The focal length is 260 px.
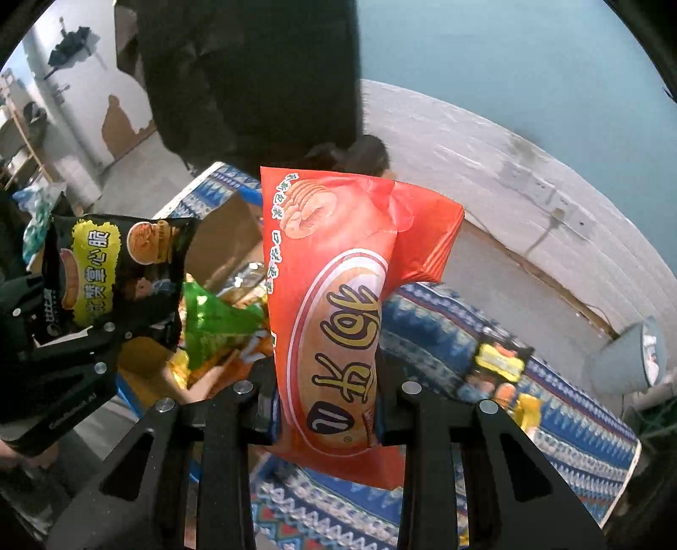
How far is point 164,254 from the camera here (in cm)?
13.7

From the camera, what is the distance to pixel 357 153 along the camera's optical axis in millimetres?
772

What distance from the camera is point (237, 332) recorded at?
0.786 feet

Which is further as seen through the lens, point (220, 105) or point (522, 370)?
point (220, 105)

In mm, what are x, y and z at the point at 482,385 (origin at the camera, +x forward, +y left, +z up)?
(247, -180, -130)

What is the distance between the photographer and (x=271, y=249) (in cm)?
7.8

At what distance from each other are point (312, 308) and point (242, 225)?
0.34m

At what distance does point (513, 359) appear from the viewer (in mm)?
245

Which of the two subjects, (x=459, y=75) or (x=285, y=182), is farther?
(x=459, y=75)

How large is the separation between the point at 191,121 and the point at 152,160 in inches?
53.43

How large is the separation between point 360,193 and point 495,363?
0.947 feet

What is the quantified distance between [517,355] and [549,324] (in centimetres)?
64.3

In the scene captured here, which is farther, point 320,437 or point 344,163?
point 344,163

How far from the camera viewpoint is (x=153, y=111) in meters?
0.49

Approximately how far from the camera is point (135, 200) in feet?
3.94

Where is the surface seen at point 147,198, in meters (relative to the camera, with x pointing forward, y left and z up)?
(1.186, 1.021, 0.432)

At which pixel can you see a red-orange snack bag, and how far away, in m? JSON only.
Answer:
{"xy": [334, 305], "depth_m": 0.071}

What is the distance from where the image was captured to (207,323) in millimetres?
224
